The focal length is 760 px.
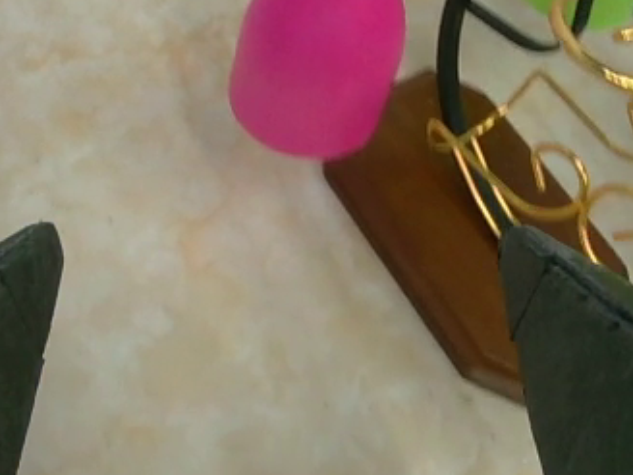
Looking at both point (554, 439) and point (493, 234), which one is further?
point (493, 234)

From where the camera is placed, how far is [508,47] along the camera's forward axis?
563 millimetres

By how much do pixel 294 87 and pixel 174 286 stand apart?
151mm

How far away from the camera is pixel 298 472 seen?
40.7 centimetres

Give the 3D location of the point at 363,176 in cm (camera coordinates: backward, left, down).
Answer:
(-47.4, -2.9, -3.9)

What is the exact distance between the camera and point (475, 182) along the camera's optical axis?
1.527 feet

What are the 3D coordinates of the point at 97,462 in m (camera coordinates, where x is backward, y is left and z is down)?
(-0.386, 0.110, 0.112)

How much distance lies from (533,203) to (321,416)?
196mm

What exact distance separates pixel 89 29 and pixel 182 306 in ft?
0.660

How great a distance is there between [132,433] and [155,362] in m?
0.038

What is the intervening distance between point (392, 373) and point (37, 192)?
0.230m

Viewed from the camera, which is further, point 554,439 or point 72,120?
point 72,120

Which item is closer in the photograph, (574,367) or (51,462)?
(574,367)

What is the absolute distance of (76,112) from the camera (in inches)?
18.11

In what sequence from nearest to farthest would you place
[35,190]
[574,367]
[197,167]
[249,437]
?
[574,367]
[249,437]
[35,190]
[197,167]

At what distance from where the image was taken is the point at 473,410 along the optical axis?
44.2cm

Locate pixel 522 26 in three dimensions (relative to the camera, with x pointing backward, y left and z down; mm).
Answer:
(-571, -157, -162)

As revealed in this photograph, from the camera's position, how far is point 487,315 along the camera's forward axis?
450 millimetres

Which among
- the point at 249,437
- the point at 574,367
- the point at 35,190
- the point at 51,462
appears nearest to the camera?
the point at 574,367

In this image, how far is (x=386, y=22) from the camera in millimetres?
322

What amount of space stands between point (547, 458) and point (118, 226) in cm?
34.5

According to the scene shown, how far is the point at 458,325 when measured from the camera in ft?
1.459

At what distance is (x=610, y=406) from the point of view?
0.345ft
